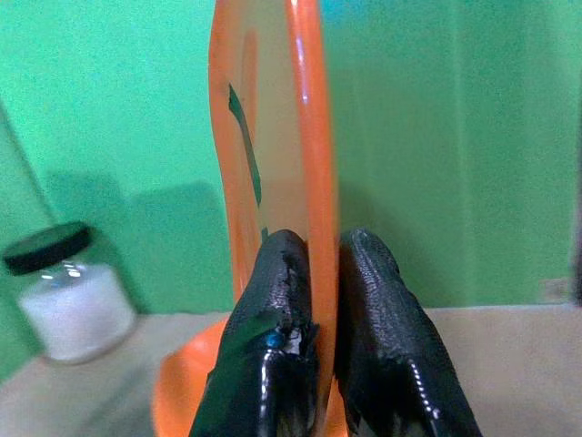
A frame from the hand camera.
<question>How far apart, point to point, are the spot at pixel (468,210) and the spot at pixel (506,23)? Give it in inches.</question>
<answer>6.2</answer>
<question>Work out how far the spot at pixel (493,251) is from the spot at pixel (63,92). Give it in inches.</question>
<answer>19.7</answer>
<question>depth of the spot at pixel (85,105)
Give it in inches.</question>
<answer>16.7</answer>
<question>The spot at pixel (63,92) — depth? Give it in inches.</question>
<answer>16.8</answer>
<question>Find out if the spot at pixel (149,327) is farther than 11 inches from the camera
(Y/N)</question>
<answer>Y.</answer>
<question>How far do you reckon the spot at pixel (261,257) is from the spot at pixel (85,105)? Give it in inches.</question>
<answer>17.2</answer>
